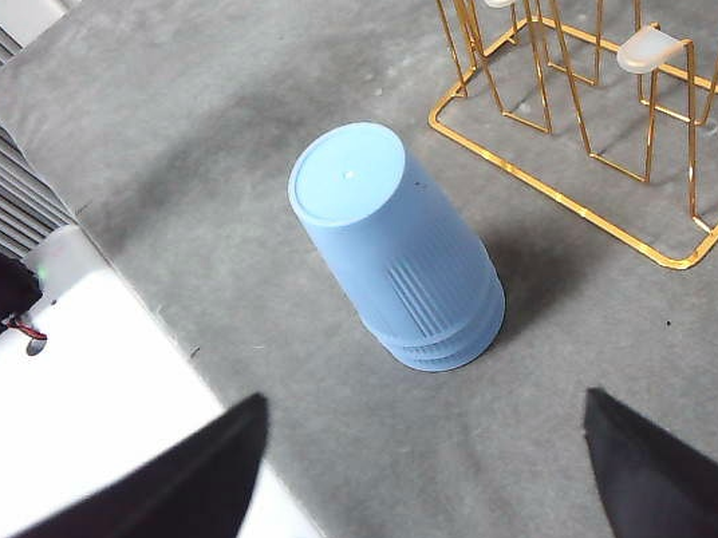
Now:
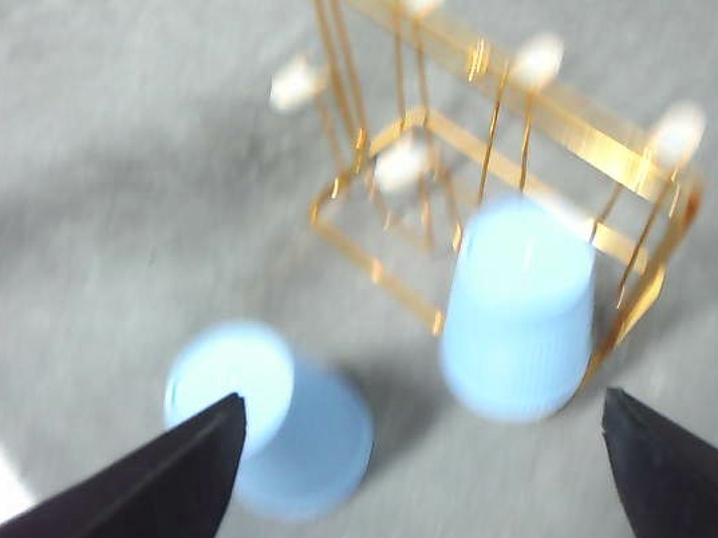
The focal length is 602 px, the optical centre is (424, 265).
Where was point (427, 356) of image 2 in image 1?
[552, 224]
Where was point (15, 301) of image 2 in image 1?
[185, 221]
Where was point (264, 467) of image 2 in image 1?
[392, 277]
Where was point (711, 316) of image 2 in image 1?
out of view
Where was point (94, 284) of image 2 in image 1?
[247, 200]
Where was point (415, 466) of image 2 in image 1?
[546, 323]
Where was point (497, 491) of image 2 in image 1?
[634, 340]
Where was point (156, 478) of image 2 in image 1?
on the gripper
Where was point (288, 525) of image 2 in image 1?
[424, 381]
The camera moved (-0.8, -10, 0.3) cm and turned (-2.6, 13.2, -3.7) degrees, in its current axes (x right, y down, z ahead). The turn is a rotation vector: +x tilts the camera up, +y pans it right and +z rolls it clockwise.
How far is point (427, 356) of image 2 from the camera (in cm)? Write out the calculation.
Same point in image 1: (552, 224)
Lens distortion: small
With the camera's turn undone = (552, 224) rotated by (2.6, -13.2, 3.7) degrees = (415, 201)
Shift in y = 201 − 356 = -155 px
Pixels from centre = 201 − 265 = -64 px
Depth = (focal length × move down − pixels from centre × move ahead) ÷ shift = (602 × (-10) − (-64) × 0.3) ÷ (-155) = (-6020 − (-19.2)) ÷ (-155) = -6000.8 ÷ (-155) = 38.7 cm
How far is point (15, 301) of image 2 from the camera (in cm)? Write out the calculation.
Same point in image 1: (185, 221)
Lens distortion: small
With the camera's turn undone = (185, 221) rotated by (2.6, -13.2, 3.7) degrees = (8, 163)
Shift in y = 163 − 301 = -138 px
Pixels from centre = 163 − 265 = -102 px
Depth = (focal length × move down − pixels from centre × move ahead) ÷ shift = (602 × (-10) − (-102) × 0.3) ÷ (-138) = (-6020 − (-30.6)) ÷ (-138) = -5989.4 ÷ (-138) = 43.4 cm
